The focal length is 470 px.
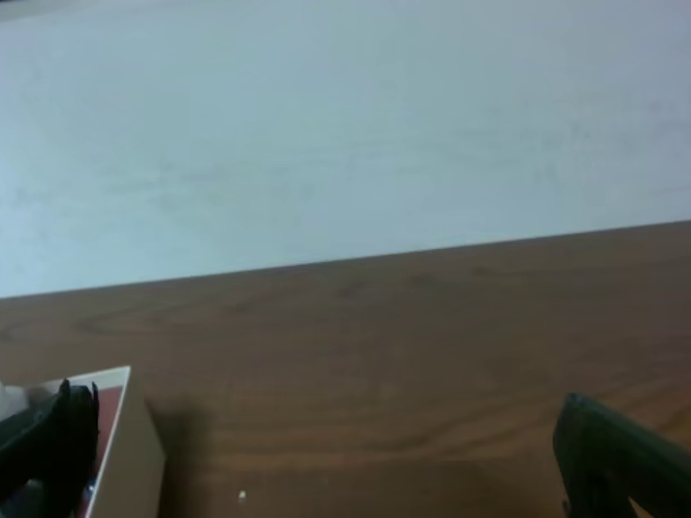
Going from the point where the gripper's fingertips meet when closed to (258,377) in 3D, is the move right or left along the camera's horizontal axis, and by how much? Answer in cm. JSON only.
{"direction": "left", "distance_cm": 7.9}

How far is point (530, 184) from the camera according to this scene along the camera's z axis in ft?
1.957

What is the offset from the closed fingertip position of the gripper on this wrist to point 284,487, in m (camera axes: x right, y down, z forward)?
(-0.040, 0.130, 0.239)

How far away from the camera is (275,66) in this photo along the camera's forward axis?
52.7 centimetres

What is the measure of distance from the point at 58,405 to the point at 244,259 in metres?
0.563

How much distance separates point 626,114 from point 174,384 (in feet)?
1.934

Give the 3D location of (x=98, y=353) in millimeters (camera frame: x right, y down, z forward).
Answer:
(-276, 105, 508)

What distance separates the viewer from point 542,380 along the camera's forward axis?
402 millimetres

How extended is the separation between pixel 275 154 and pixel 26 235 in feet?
1.203

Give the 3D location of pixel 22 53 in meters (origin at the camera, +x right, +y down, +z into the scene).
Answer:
(-0.374, -0.237, 0.517)

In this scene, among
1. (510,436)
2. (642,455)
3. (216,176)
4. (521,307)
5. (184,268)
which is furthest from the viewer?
(184,268)

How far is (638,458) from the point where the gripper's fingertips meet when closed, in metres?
0.054

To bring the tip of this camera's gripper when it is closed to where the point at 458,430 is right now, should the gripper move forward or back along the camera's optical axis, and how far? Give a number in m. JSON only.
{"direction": "forward", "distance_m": 0.270}

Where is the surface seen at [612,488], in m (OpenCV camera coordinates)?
(0.047, 0.040, 0.083)

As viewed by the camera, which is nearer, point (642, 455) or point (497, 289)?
point (642, 455)

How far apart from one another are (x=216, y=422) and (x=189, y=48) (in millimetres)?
403

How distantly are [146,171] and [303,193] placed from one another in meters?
0.201

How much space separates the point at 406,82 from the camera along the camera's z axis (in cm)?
53.8

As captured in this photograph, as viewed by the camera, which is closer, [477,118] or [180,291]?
[477,118]

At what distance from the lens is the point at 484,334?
0.467 meters

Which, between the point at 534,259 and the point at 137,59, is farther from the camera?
the point at 534,259

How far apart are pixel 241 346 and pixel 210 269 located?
0.609 feet

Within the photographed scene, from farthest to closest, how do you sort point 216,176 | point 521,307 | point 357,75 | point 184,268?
point 184,268, point 216,176, point 357,75, point 521,307

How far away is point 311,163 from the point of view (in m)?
0.578

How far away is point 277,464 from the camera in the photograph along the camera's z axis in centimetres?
35.3

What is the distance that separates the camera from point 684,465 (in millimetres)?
67

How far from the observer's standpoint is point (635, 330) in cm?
44.7
